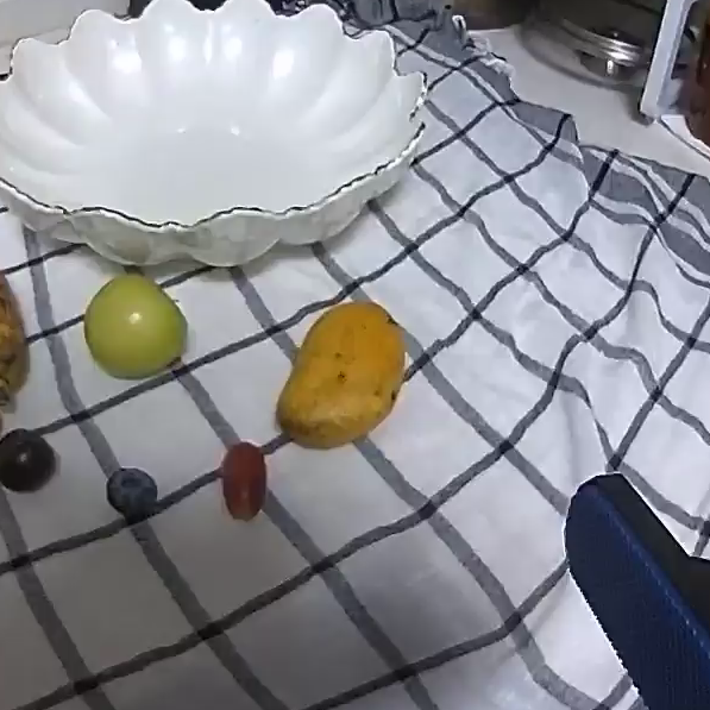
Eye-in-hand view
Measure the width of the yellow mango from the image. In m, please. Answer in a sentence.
The true width of the yellow mango is 0.048 m.
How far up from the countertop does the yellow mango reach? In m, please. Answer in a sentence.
The yellow mango rises 0.035 m from the countertop.
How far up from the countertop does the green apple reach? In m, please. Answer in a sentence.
As it sits, the green apple is 0.044 m tall.
